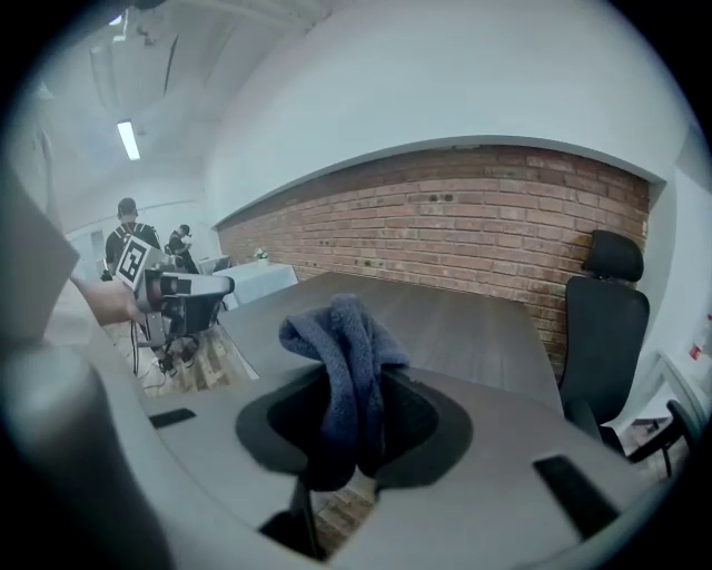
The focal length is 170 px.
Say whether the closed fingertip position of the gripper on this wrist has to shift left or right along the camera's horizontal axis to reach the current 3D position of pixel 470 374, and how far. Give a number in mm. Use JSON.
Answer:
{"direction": "right", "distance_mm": 282}

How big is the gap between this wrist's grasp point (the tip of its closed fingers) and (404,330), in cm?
46.2

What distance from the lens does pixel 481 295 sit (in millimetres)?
691

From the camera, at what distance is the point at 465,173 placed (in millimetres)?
581

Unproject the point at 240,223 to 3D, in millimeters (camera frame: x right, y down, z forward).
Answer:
(-1658, -857, 2112)

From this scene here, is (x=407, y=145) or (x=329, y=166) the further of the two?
(x=329, y=166)

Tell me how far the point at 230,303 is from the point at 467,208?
1647mm

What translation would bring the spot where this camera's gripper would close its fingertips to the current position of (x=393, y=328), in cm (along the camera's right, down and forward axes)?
(13.5, 10.3, 42.6)

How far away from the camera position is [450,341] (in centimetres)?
44.4

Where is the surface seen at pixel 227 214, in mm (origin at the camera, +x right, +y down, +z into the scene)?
(-1852, -987, 2015)

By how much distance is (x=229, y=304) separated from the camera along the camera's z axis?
1158 millimetres

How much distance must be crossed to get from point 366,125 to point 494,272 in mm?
910

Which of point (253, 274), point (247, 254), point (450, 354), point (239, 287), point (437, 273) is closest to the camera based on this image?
point (450, 354)

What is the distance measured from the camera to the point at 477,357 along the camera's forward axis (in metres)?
0.36

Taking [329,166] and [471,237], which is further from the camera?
[329,166]

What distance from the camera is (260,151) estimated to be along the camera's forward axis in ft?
3.80

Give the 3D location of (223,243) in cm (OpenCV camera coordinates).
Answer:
(-282.0, -82.8, 302.7)

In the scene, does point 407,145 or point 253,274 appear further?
point 253,274

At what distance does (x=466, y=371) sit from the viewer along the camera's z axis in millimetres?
334

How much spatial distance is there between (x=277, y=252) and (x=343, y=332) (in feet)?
5.86

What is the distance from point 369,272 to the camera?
1.05 metres

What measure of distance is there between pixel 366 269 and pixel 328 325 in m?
0.98

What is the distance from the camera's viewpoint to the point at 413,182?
731 mm

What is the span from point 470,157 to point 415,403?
901 mm

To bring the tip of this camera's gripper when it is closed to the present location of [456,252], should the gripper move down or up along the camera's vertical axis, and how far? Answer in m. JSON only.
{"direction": "up", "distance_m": 0.193}

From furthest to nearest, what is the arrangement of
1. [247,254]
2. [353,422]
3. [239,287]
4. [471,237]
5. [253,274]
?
[247,254], [253,274], [239,287], [471,237], [353,422]

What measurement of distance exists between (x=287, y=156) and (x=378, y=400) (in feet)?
4.59
